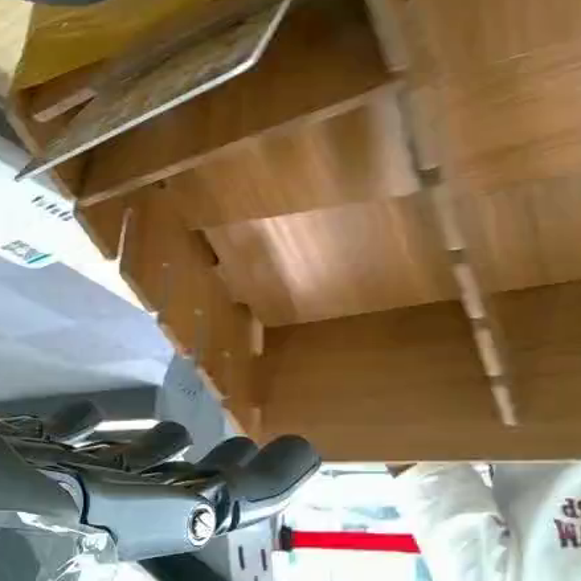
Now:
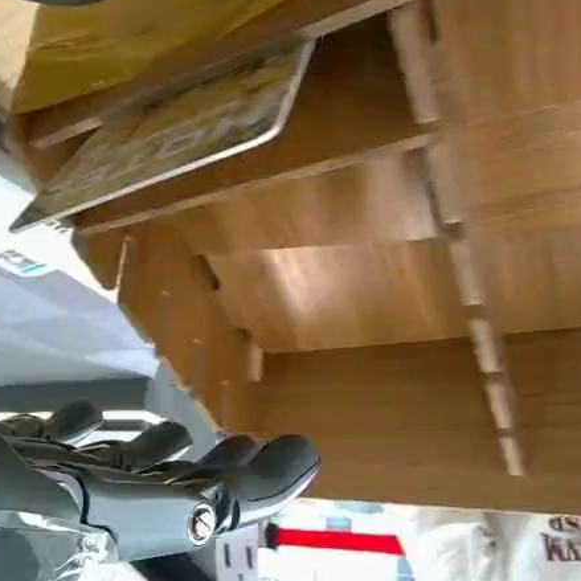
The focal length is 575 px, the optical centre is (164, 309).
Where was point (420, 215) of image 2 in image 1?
[401, 169]
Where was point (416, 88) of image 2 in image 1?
[386, 37]
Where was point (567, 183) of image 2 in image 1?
[540, 132]
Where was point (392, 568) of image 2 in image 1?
[410, 571]
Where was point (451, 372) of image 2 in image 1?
[444, 332]
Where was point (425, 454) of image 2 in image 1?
[422, 412]
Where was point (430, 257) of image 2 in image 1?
[416, 215]
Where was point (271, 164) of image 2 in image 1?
[257, 123]
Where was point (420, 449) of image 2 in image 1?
[417, 407]
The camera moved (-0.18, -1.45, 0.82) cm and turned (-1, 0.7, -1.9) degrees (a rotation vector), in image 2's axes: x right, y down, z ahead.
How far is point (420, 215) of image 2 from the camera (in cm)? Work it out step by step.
In image 1: (401, 169)
Lens distortion: small
Without the rotation = (401, 169) rotated by (1, -0.7, 1.9) degrees = (398, 167)
Disparity in y = 167 - 215 = -48 px
Pixels from centre = 167 - 309 = -142 px
Depth = (focal length * move down - pixels from centre * move ahead) / disparity = (575 * (-1.45) - (-142) * 0.82) / (-48) = (-833.75 - (-116.44)) / (-48) = -717.31 / (-48) = 14.9 cm
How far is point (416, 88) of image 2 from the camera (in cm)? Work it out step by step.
In image 1: (386, 37)
Lens distortion: small
Without the rotation = (386, 37) rotated by (1, -0.7, 1.9) degrees = (389, 33)
Disparity in y = 33 - 88 = -55 px
Pixels from centre = 33 - 309 = -276 px
Depth = (focal length * move down - pixels from centre * move ahead) / disparity = (575 * (-1.45) - (-276) * 0.82) / (-55) = (-833.75 - (-226.32)) / (-55) = -607.43 / (-55) = 11.0 cm
